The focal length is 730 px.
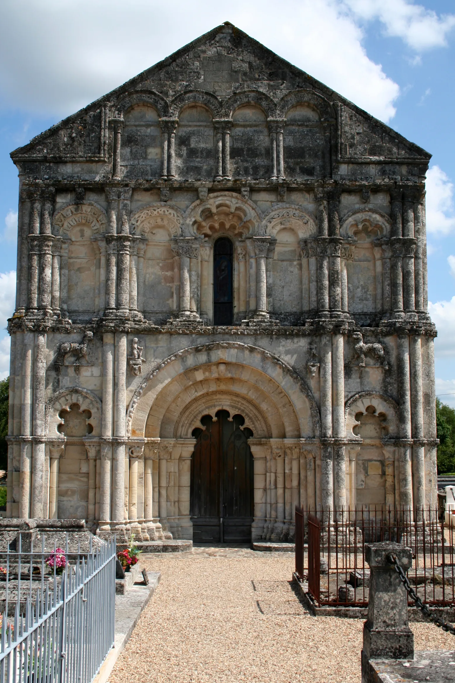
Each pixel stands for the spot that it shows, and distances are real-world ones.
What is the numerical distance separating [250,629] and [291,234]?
989 cm

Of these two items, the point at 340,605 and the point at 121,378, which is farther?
the point at 121,378

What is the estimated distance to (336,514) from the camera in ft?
49.8

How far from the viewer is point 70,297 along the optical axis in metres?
16.8

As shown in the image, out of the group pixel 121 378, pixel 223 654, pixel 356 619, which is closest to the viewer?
pixel 223 654

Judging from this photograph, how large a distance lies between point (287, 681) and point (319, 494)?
8.46 m

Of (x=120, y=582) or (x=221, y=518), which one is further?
(x=221, y=518)

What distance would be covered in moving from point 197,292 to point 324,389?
367cm

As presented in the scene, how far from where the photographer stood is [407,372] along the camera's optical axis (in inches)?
644

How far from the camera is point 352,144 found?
56.3 ft

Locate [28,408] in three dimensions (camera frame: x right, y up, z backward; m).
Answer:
(-4.39, -1.48, -15.94)

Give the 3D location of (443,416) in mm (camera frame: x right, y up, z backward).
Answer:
(18507, -6448, -62379)

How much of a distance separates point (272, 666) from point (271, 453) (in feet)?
28.6

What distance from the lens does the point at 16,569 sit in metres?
10.8

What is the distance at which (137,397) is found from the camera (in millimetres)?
16078

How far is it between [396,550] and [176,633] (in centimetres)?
349

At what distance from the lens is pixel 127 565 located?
468 inches

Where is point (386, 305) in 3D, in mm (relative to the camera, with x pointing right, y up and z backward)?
(3677, 832, -16802)

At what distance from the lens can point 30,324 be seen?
635 inches

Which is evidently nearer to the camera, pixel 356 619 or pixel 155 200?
pixel 356 619

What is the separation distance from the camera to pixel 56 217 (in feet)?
55.1

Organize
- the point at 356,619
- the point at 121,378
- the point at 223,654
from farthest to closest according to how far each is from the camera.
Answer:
the point at 121,378 > the point at 356,619 > the point at 223,654

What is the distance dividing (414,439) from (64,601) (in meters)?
11.7
